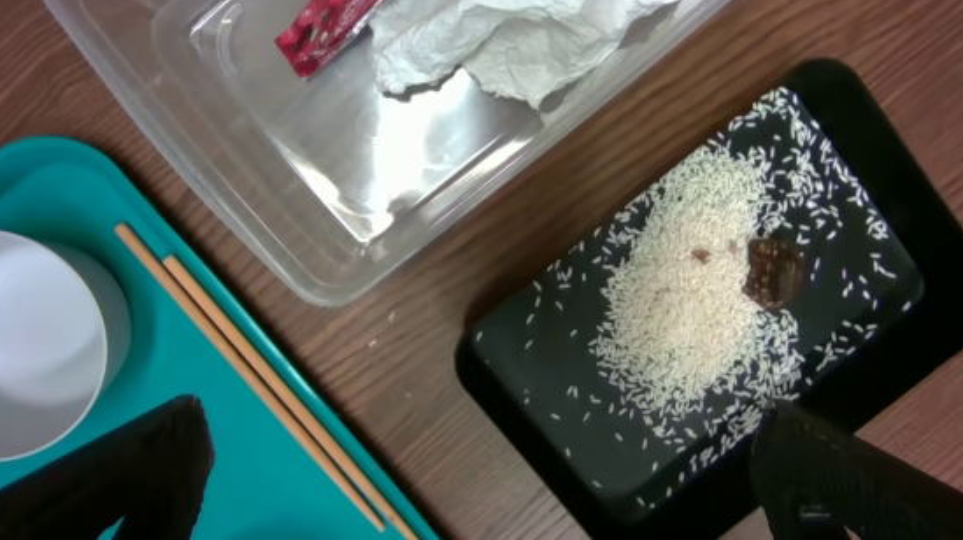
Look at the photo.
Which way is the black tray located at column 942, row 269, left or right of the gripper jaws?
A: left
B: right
B: right
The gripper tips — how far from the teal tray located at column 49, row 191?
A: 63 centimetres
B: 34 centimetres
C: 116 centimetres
B: 34 centimetres
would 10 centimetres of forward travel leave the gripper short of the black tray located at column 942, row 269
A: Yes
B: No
A: Yes
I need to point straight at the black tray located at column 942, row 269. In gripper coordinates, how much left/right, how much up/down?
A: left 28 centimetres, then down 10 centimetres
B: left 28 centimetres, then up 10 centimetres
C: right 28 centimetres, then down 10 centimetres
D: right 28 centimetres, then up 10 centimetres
C: right 28 centimetres, then down 10 centimetres
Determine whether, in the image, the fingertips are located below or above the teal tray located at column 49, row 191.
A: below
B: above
A: below
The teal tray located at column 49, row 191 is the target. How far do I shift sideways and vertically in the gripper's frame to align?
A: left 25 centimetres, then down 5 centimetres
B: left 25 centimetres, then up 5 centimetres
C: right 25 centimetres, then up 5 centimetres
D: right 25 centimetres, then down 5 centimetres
A: left 25 centimetres, then down 5 centimetres
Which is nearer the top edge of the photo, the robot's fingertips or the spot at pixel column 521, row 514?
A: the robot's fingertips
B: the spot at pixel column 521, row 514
A: the robot's fingertips
